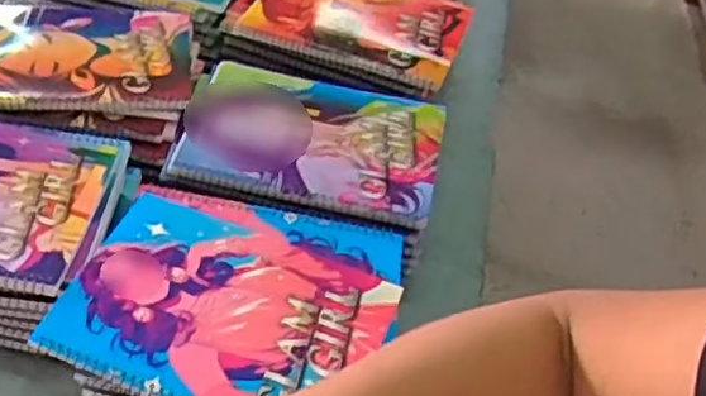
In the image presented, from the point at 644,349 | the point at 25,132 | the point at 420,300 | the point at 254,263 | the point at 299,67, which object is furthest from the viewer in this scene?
the point at 299,67

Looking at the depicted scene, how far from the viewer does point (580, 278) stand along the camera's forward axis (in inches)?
108.80

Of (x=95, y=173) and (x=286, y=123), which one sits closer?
(x=95, y=173)

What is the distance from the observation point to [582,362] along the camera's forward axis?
0.368m

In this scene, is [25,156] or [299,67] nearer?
[25,156]

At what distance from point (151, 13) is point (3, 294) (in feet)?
1.147

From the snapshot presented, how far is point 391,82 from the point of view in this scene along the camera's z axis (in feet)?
2.581

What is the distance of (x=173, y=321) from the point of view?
519 mm

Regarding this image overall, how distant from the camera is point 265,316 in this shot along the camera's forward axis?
0.534 metres

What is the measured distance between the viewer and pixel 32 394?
549 millimetres

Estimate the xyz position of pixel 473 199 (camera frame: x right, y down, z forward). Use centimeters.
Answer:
(11.4, 0.2, 82.2)

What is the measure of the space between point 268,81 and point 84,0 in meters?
0.235

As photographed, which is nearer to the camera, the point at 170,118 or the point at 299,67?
the point at 170,118

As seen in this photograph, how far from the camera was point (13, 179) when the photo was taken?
0.587 meters

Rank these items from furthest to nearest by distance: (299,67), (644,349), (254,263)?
(299,67) > (254,263) > (644,349)

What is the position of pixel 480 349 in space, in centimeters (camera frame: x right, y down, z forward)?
(5.1, 6.2, 34.8)

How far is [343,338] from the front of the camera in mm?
533

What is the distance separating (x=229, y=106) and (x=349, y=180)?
0.372 ft

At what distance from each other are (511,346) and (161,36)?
509mm

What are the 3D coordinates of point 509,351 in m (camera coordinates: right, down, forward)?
(0.064, 0.063, 0.353)

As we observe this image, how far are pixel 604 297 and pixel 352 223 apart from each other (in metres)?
0.259

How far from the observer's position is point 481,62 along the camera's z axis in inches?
38.91

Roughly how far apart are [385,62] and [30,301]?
403mm
